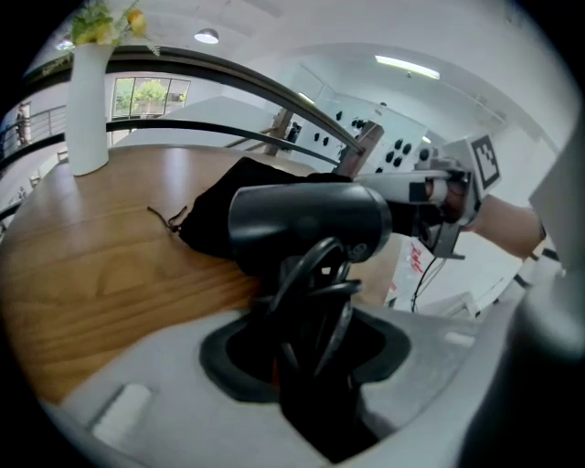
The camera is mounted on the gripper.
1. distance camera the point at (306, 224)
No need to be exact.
It's about 0.10 m away.
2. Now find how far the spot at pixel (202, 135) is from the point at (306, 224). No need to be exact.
The distance is about 1.98 m.
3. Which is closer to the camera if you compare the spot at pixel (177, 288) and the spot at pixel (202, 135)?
It looks like the spot at pixel (177, 288) is nearer.
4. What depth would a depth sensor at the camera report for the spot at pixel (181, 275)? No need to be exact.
Somewhere near 0.11 m.
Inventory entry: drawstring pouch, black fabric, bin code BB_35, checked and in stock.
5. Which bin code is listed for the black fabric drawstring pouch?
BB_35
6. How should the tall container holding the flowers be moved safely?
Grip it firmly around the body and keep it upright so it doesn't tip over.
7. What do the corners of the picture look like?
Dark, with black vignetting
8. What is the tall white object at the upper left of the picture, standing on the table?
It is a white vase with yellow flowers in it.
